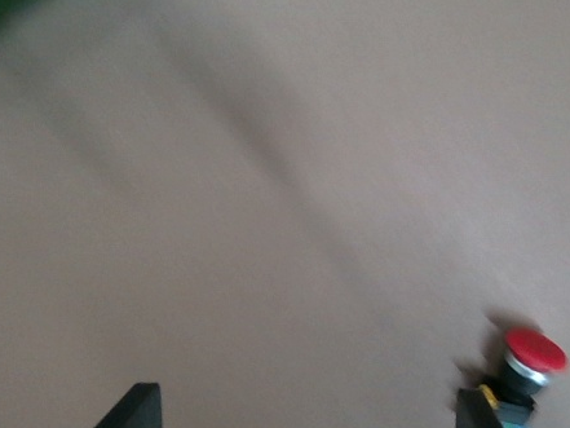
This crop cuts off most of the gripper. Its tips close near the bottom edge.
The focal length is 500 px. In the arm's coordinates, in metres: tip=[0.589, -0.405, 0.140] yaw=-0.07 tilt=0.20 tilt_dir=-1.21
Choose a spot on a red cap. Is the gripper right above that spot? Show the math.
Red cap: at (537, 352)
Spot straight below the gripper: (304, 268)
Error right in the picture ≈ 0.139 m
Error up in the picture ≈ -0.051 m
Picture right, in the arm's axes = (cos(yaw), sin(yaw)) = (cos(-0.07), sin(-0.07)) = (0.998, -0.070)
Picture up, in the arm's axes = (-sin(yaw), cos(yaw)) = (0.070, 0.998)
Move = error right × picture right + error up × picture up = 0.139 × (0.998, -0.070) + (-0.051) × (0.070, 0.998) = (0.135, -0.061) m
New position = tip + move = (0.589, -0.405) + (0.135, -0.061) = (0.724, -0.466) m
Distance to move = √(0.135² + (-0.061)²) = 0.148 m
Lined up (within 0.02 m)? 0.148 ≥ 0.02, so no
